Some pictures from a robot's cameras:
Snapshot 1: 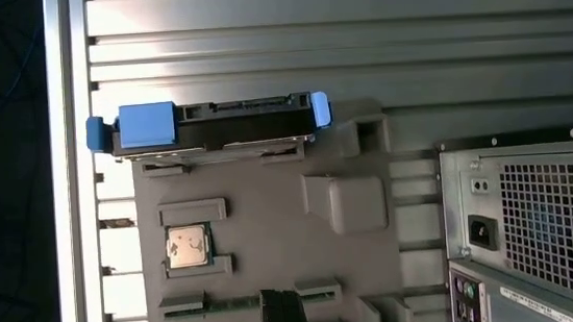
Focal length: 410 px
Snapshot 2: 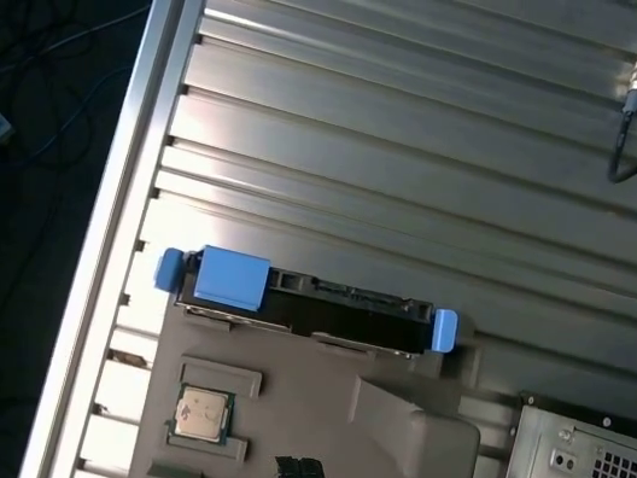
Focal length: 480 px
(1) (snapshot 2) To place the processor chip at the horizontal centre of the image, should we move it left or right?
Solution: right
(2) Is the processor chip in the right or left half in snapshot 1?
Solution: left
